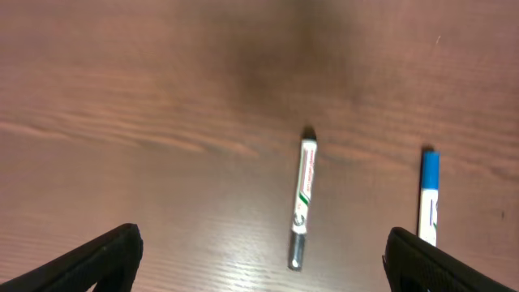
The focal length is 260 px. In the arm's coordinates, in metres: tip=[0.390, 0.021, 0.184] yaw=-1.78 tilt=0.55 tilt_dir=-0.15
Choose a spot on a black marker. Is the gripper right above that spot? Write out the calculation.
Black marker: at (309, 143)
Going straight down, the gripper lands at: (267, 194)
Offset right in the picture ~ 0.043 m
Offset up in the picture ~ 0.054 m
Picture right, in the arm's axes = (cos(yaw), sin(yaw)) = (cos(-1.78), sin(-1.78)) = (-0.208, -0.978)
Picture up, in the arm's axes = (-sin(yaw), cos(yaw)) = (0.978, -0.208)
Move = offset right * picture right + offset up * picture up = 0.043 * (-0.208, -0.978) + 0.054 * (0.978, -0.208) = (0.044, -0.053) m
Goal = tip + move = (0.390, 0.021) + (0.044, -0.053) = (0.434, -0.032) m
Distance to move = sqrt(0.044**2 + (-0.053)**2) = 0.069 m
Lined up (within 0.02 m)? 0.069 >= 0.02, so no
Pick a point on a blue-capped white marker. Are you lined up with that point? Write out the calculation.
Blue-capped white marker: at (427, 223)
Going straight down, the gripper lands at: (267, 194)
Offset right in the picture ~ 0.161 m
Offset up in the picture ~ -0.026 m
Picture right, in the arm's axes = (cos(yaw), sin(yaw)) = (cos(-1.78), sin(-1.78)) = (-0.208, -0.978)
Picture up, in the arm's axes = (-sin(yaw), cos(yaw)) = (0.978, -0.208)
Move = offset right * picture right + offset up * picture up = 0.161 * (-0.208, -0.978) + (-0.026) * (0.978, -0.208) = (-0.059, -0.152) m
Goal = tip + move = (0.390, 0.021) + (-0.059, -0.152) = (0.331, -0.131) m
Distance to move = sqrt((-0.059)**2 + (-0.152)**2) = 0.163 m
Lined up (within 0.02 m)? 0.163 >= 0.02, so no
